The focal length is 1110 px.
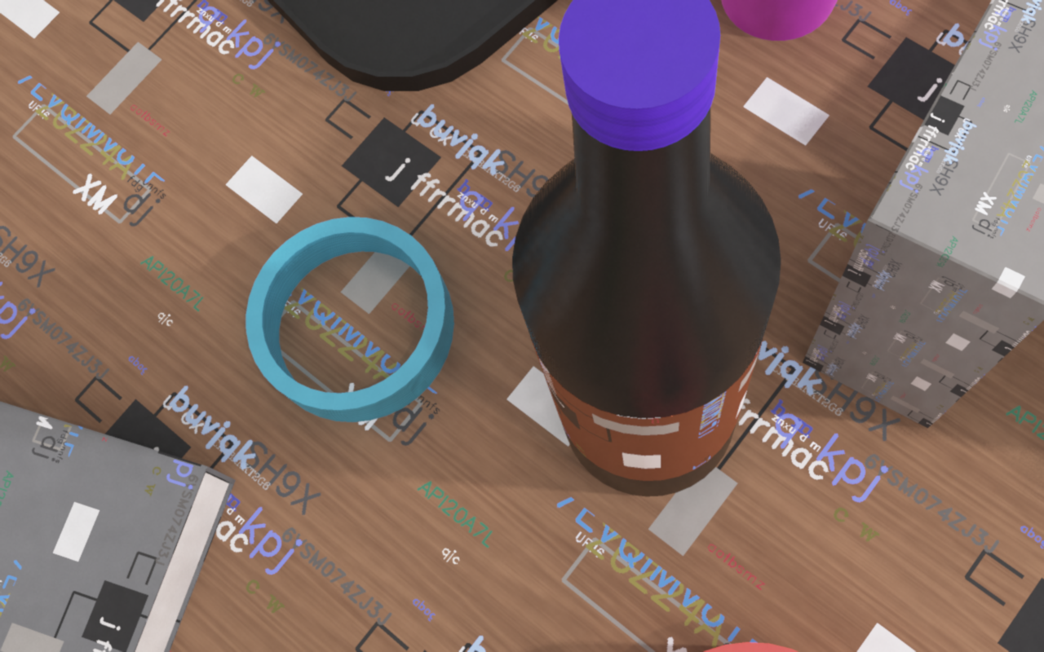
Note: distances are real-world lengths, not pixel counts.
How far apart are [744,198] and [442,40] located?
1.001 ft

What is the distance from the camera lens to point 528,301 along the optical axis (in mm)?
309

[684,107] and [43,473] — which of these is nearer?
[684,107]

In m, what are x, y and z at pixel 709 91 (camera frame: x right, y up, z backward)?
(0.036, 0.045, -0.211)

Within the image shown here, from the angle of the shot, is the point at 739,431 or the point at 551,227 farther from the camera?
the point at 739,431

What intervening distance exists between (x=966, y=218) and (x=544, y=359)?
0.13 metres

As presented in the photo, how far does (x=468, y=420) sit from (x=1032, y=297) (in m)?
0.25

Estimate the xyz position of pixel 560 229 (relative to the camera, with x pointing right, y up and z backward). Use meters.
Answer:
(0.010, 0.024, -0.280)

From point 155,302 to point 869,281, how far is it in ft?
1.10

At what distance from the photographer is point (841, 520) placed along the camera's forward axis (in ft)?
1.53

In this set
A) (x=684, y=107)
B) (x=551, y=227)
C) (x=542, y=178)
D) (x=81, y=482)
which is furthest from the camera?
(x=542, y=178)

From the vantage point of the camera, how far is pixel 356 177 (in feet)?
1.78

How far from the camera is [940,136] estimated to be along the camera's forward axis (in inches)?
13.52

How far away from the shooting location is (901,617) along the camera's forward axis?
1.488ft

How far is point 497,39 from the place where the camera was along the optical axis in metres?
0.55

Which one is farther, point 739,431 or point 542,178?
point 542,178

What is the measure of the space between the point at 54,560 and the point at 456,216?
23.3 centimetres

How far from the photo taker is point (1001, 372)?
479 millimetres

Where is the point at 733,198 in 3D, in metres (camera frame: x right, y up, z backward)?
(0.054, 0.032, -0.281)

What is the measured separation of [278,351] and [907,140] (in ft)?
1.01

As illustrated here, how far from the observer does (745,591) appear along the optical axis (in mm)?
464

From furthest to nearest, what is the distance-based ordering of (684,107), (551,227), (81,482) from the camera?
(81,482), (551,227), (684,107)

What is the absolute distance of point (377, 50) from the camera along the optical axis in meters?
0.56
